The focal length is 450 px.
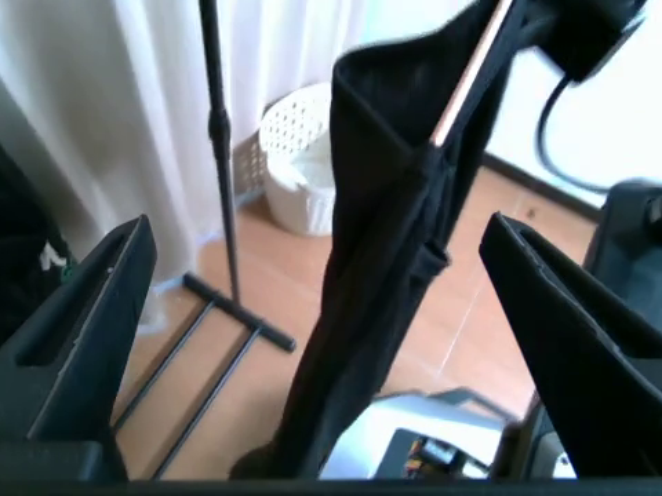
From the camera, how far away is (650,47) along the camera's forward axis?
1197 millimetres

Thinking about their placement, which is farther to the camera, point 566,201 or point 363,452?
point 566,201

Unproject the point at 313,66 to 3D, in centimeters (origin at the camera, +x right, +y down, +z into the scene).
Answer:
(-5.5, -55.0, 136.1)

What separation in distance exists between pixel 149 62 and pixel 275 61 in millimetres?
485

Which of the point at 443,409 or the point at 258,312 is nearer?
the point at 443,409

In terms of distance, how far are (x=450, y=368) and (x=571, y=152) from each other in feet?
2.647

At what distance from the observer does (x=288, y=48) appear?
114.5 centimetres

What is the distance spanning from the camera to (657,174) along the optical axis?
1.453 metres

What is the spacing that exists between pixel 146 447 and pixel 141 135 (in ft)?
2.675

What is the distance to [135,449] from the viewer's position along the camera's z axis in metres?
1.112

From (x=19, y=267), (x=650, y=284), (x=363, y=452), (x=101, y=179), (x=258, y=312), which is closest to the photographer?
(x=19, y=267)

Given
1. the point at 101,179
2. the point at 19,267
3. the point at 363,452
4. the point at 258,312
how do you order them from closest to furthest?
the point at 19,267 → the point at 101,179 → the point at 363,452 → the point at 258,312

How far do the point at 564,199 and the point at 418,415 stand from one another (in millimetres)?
1044

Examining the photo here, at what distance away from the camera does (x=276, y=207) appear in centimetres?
138.9

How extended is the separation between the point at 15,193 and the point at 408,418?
35.63 inches

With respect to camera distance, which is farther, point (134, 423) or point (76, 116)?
point (134, 423)

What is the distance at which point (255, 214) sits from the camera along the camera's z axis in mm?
1505

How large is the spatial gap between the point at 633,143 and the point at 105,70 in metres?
1.449

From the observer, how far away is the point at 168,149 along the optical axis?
883mm

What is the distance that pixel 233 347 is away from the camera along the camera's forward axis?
4.191 feet

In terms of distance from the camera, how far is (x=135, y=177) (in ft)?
2.654

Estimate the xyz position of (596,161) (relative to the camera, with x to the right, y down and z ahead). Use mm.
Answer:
(840, -275, 1508)

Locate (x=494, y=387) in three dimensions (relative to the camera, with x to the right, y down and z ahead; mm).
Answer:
(472, 409, 1356)
